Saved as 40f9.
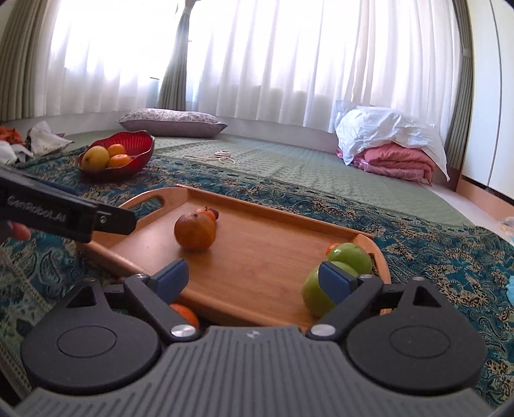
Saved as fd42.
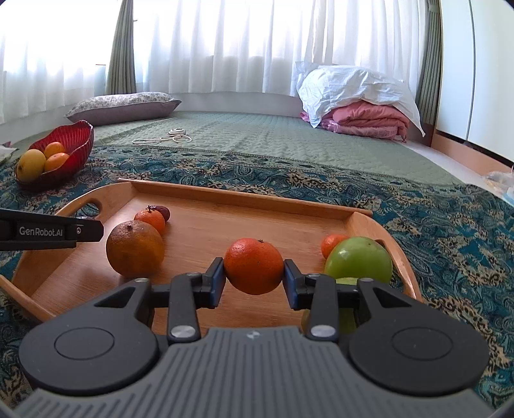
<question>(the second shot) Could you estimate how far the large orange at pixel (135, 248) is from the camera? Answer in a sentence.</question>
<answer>The large orange at pixel (135, 248) appears at a camera distance of 168mm.</answer>
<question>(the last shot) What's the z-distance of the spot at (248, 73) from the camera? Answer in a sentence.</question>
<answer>From where the picture was taken, the spot at (248, 73) is about 1426mm away.</answer>
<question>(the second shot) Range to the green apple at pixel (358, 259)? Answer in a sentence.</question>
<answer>The camera is separated from the green apple at pixel (358, 259) by 164mm.</answer>
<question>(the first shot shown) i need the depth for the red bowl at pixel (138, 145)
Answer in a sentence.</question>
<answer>The camera is separated from the red bowl at pixel (138, 145) by 614mm.</answer>
